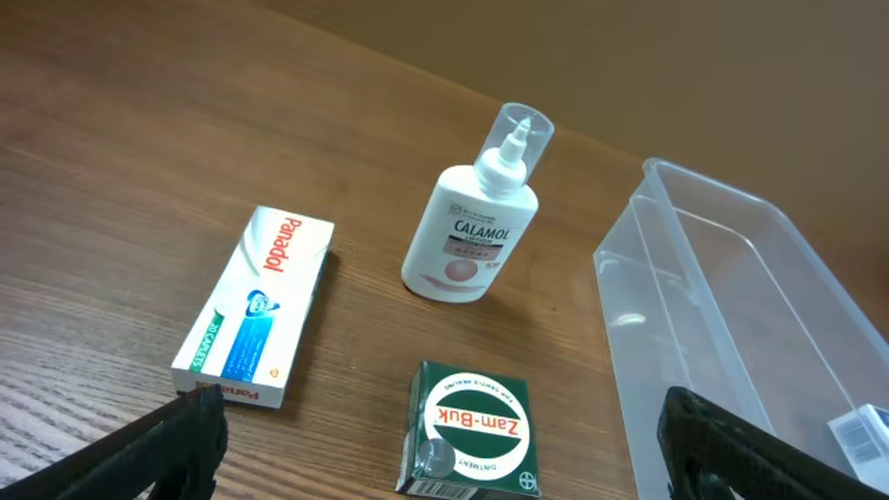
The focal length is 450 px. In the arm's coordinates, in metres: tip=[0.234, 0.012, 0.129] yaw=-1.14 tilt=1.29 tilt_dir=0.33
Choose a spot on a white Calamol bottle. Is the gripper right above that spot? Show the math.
White Calamol bottle: pixel (472, 224)
Going straight down, the gripper lands: below the picture
Offset right in the picture ≈ 0.041 m
Offset up in the picture ≈ 0.153 m
Picture right, in the arm's axes = (cos(yaw), sin(yaw)) = (cos(-1.14), sin(-1.14)) = (0.418, -0.909)
Picture up, in the arm's axes = (-sin(yaw), cos(yaw)) = (0.909, 0.418)
Move = offset right · picture right + offset up · picture up = 0.041 · (0.418, -0.909) + 0.153 · (0.909, 0.418) = (0.156, 0.027) m
New position = tip + move = (0.234, 0.012) + (0.156, 0.027) = (0.390, 0.039) m
Distance to move = √(0.156² + 0.027²) = 0.158 m
Lined up (within 0.02 m)? 0.158 ≥ 0.02, so no
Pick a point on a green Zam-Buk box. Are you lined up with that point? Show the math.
Green Zam-Buk box: pixel (471, 429)
Going straight down, the gripper lands: below the picture
Offset right in the picture ≈ 0.055 m
Offset up in the picture ≈ 0.055 m
Picture right, in the arm's axes = (cos(yaw), sin(yaw)) = (cos(-1.14), sin(-1.14)) = (0.418, -0.909)
Picture up, in the arm's axes = (-sin(yaw), cos(yaw)) = (0.909, 0.418)
Move = offset right · picture right + offset up · picture up = 0.055 · (0.418, -0.909) + 0.055 · (0.909, 0.418) = (0.073, -0.027) m
New position = tip + move = (0.234, 0.012) + (0.073, -0.027) = (0.307, -0.015) m
Distance to move = √(0.073² + (-0.027)²) = 0.078 m
Lined up (within 0.02 m)? 0.078 ≥ 0.02, so no
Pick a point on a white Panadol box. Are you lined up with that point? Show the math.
White Panadol box: pixel (257, 306)
Going straight down, the gripper lands: below the picture
Offset right in the picture ≈ -0.062 m
Offset up in the picture ≈ 0.104 m
Picture right, in the arm's axes = (cos(yaw), sin(yaw)) = (cos(-1.14), sin(-1.14)) = (0.418, -0.909)
Picture up, in the arm's axes = (-sin(yaw), cos(yaw)) = (0.909, 0.418)
Move = offset right · picture right + offset up · picture up = -0.062 · (0.418, -0.909) + 0.104 · (0.909, 0.418) = (0.069, 0.100) m
New position = tip + move = (0.234, 0.012) + (0.069, 0.100) = (0.303, 0.112) m
Distance to move = √(0.069² + 0.100²) = 0.121 m
Lined up (within 0.02 m)? 0.121 ≥ 0.02, so no
